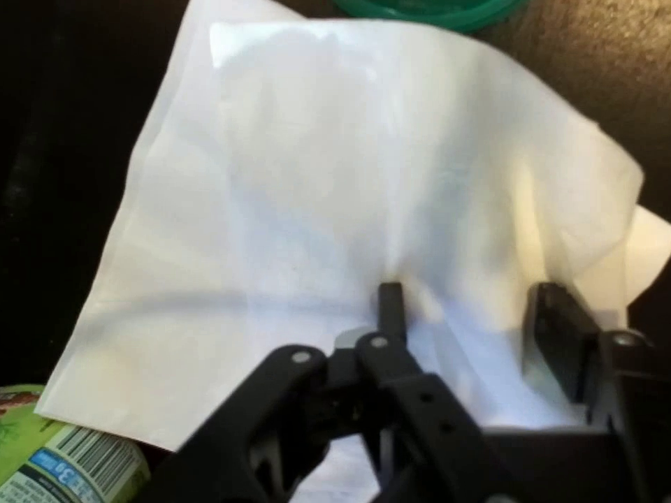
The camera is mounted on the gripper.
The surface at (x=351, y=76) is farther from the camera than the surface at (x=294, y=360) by 4 cm.
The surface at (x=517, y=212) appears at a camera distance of 16 cm.
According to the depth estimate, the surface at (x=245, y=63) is 16 cm from the camera.
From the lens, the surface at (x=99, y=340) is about 20 cm away.
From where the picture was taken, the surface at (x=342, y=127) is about 16 cm away.
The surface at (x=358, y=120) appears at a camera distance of 16 cm.
